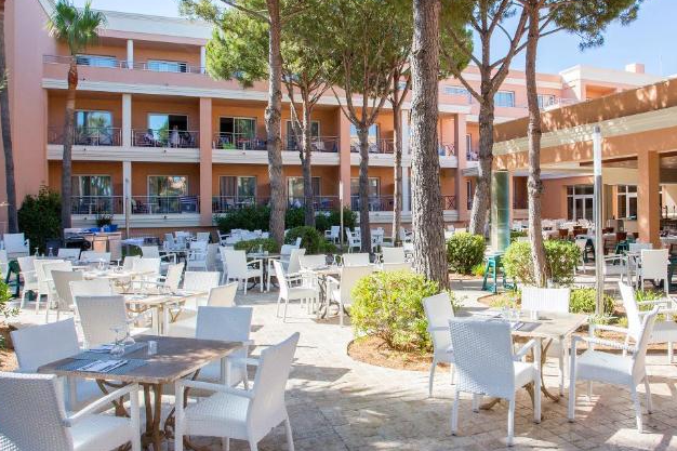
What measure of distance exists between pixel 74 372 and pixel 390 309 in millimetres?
3514

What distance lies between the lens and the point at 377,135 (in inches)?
975

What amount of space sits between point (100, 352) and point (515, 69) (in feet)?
99.5

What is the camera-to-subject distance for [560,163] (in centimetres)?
1431

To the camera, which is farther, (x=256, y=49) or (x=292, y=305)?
(x=256, y=49)

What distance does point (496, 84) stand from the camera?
1133cm

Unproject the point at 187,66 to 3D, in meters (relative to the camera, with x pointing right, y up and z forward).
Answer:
(-6.13, 6.57, 25.16)

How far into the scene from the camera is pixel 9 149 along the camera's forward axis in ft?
56.0

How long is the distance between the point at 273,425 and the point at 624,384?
237cm

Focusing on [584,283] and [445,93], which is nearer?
[584,283]

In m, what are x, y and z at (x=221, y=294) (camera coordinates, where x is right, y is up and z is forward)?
(-1.10, -0.66, 5.92)

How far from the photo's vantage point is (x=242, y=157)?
23596mm

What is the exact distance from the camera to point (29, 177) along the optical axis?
68.1 ft

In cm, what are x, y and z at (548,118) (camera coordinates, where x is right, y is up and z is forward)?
(532, 270, 1455)

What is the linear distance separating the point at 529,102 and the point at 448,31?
3322 millimetres

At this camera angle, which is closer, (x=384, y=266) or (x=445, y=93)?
(x=384, y=266)

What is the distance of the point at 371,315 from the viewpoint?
650 cm

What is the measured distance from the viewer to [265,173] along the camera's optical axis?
24909 mm

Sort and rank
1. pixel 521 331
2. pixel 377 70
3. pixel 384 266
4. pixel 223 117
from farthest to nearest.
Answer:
pixel 223 117, pixel 377 70, pixel 384 266, pixel 521 331

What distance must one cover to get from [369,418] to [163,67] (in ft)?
76.2

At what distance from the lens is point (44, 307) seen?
10.1 m

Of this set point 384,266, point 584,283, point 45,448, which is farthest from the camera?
point 584,283

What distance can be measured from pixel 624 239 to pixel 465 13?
7.32 m
